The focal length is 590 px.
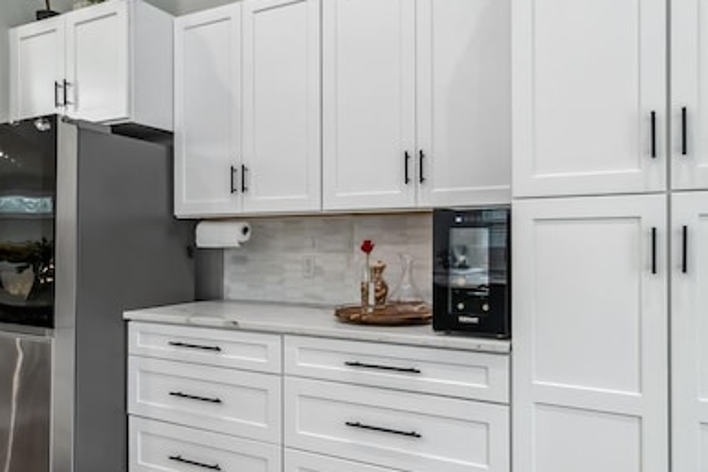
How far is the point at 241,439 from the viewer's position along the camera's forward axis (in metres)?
2.46

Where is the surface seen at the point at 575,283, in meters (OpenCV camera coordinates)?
(0.69, 0.15, 1.82)

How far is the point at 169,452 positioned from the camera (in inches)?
104

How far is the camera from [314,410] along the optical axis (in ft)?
7.52

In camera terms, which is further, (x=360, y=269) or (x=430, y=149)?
(x=360, y=269)

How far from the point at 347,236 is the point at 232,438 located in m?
1.12

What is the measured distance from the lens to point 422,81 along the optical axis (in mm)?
2447

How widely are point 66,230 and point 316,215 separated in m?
1.11

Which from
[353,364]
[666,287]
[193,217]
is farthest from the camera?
[193,217]

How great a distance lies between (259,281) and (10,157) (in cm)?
133

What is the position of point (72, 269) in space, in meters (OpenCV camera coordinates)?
(-1.21, 0.15, 2.52)

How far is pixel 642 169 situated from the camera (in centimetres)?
175

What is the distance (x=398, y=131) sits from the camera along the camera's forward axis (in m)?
2.49

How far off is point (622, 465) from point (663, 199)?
2.63ft

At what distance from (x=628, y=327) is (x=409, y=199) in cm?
102

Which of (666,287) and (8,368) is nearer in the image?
(666,287)

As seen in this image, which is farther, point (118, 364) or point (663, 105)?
point (118, 364)

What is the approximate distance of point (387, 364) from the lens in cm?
213

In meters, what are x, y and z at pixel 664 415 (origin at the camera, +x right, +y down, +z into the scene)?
(0.91, 0.53, 1.69)

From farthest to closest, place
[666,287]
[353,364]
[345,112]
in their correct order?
[345,112] > [353,364] > [666,287]

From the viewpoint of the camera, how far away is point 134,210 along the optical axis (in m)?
2.84

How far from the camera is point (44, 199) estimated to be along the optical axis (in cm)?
253

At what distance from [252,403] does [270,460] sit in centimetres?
24
